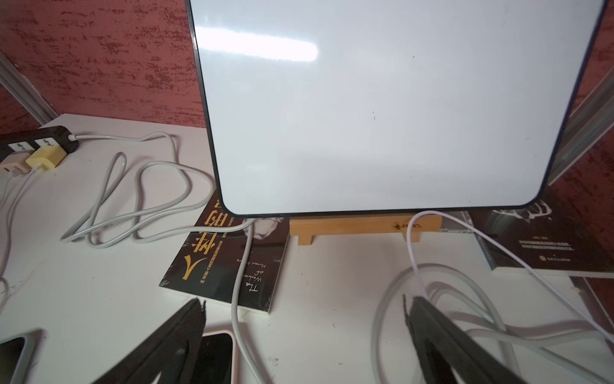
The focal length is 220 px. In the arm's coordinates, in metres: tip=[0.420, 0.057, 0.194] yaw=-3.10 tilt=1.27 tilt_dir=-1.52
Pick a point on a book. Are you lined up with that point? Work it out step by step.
Book: pixel (201, 274)
Where the gripper would land if it went straight down: (312, 376)
Offset right in the image ≈ -0.141 m
Offset up in the image ≈ 0.095 m
Image right, in the arm's axes = (cos(yaw), sin(yaw)) = (cos(-3.10), sin(-3.10)) = (-0.999, -0.042)
Image up, in the arm's axes = (-sin(yaw), cos(yaw)) = (0.042, -0.999)
Move = offset right × image right + offset up × image up = -0.141 × (-0.999, -0.042) + 0.095 × (0.042, -0.999) = (0.145, -0.089) m
New position = tip + move = (0.420, 0.057) + (0.145, -0.089) = (0.565, -0.032) m
Length of the move = √(0.145² + (-0.089)²) = 0.170 m
Lined up (within 0.02 m)? 0.170 ≥ 0.02, so no
